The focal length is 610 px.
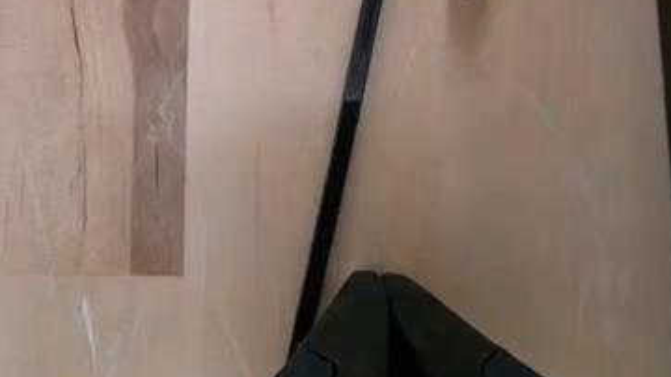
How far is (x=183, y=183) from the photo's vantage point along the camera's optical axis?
0.11 m

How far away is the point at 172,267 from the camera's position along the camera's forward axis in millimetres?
107

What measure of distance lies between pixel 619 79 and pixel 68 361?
11.3 centimetres

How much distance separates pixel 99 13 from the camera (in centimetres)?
10.7

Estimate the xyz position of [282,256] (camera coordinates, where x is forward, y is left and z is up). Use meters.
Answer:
(0.109, 0.010, -0.012)

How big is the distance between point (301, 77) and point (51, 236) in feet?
0.17

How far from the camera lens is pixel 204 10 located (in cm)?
10.8

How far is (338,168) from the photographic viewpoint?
0.11 meters

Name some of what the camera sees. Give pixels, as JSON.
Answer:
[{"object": "black zip tie", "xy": [349, 103]}]

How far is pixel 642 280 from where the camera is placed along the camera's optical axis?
113 millimetres

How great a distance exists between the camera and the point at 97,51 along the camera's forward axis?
4.19 inches

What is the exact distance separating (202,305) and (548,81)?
75 mm

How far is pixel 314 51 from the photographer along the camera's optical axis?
109 mm

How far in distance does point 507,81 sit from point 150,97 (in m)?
0.07

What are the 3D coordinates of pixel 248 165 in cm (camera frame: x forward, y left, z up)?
(10.8, 1.5, 0.4)
